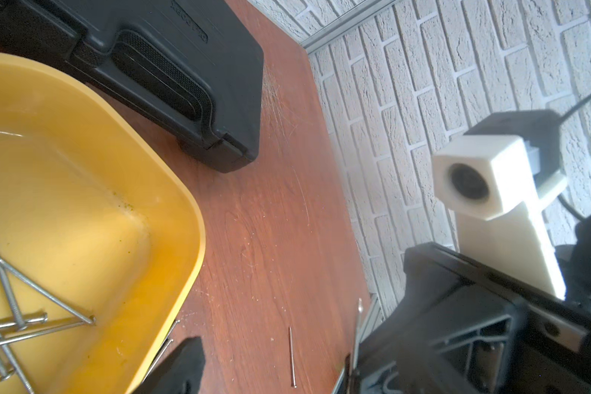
### Am I, at my fingertips, closer than 15 inches to the black plastic case at <142, 31>? True or false?
True.

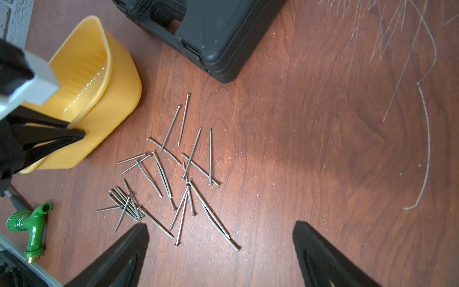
### Am I, at my fingertips, closer than 20 inches to the black case at <222, 29>? True or false?
True.

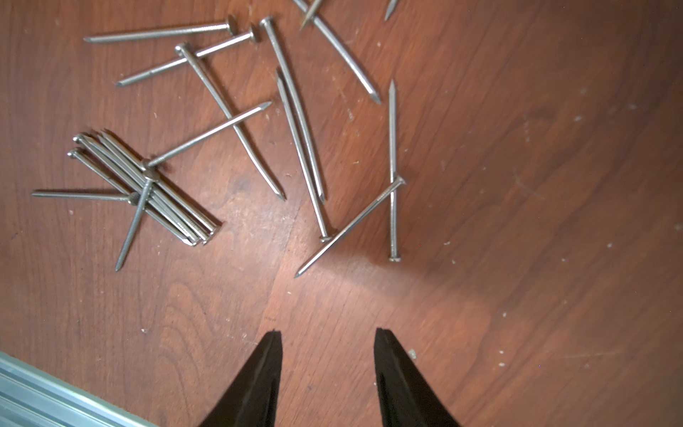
### Am I, at my fingertips, closer than 5.5 inches to the nail at <399, 181>? True or false?
True.

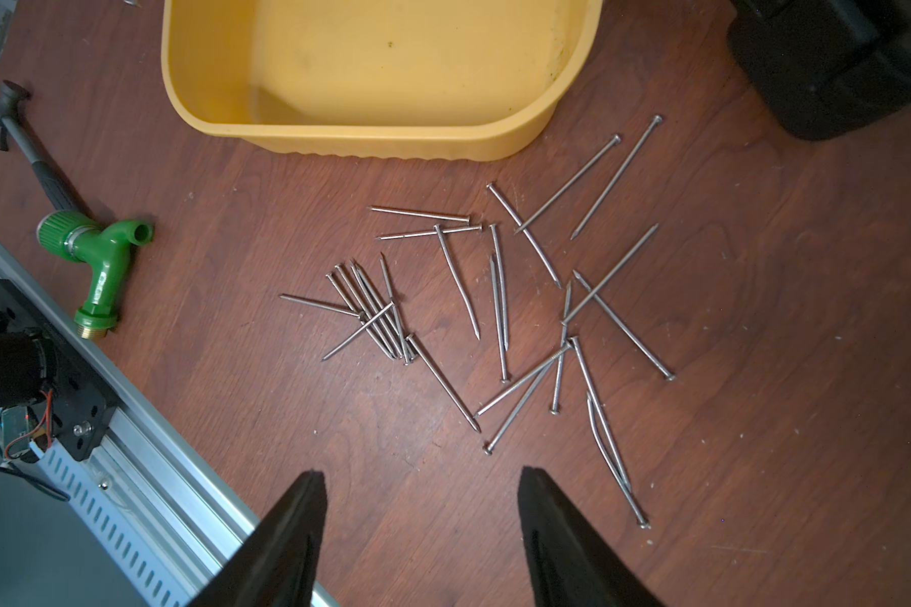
### Am I, at my fingertips, closer than 20 inches to the yellow box at <385, 79>? True or false?
True.

